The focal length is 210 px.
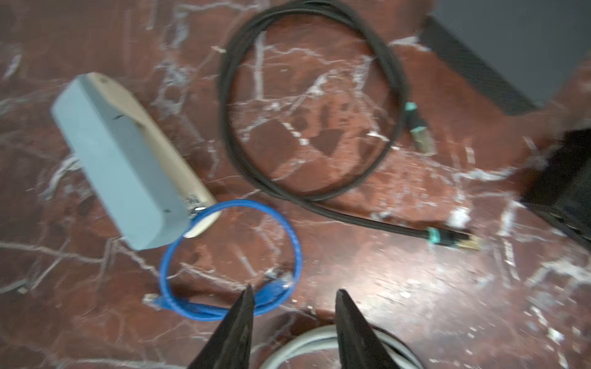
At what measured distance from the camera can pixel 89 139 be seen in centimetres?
14.9

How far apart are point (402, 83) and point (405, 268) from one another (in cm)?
14.9

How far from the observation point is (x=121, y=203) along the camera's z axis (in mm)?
142

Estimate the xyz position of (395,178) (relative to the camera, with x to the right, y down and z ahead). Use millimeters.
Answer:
(89, -4, 184)

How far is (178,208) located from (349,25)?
0.645 ft

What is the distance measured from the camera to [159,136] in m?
0.190

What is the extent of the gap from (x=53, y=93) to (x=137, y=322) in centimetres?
23.7

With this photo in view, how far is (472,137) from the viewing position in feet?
0.576

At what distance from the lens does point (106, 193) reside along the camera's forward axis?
144 mm

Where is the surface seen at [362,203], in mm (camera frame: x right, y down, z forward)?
(61, 16, 188)

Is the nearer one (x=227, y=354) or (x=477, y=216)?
(x=227, y=354)

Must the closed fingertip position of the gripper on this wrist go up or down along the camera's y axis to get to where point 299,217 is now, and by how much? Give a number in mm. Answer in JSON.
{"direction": "up", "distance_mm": 21}

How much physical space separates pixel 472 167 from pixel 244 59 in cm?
22.0

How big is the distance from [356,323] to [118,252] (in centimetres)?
25.0

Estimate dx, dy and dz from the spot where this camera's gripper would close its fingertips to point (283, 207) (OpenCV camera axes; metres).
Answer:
(-0.009, -0.030, 0.100)

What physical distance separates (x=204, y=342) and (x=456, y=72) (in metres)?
0.332

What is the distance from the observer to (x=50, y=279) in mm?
224

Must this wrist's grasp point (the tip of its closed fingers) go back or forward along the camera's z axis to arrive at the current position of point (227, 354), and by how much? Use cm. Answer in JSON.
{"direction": "back", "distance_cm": 3.2}

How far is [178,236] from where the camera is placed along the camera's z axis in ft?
0.514

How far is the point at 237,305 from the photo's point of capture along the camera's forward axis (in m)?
0.082

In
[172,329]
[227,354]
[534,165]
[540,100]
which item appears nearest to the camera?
[227,354]

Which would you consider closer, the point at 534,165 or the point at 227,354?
the point at 227,354

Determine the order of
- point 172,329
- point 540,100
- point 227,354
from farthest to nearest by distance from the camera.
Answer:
point 172,329 > point 540,100 > point 227,354

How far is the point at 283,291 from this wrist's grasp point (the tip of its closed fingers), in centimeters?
10.4

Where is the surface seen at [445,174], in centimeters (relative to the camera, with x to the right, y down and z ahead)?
(13.1, -0.8, 17.9)

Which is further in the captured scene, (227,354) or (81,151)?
(81,151)

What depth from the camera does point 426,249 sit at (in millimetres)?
185
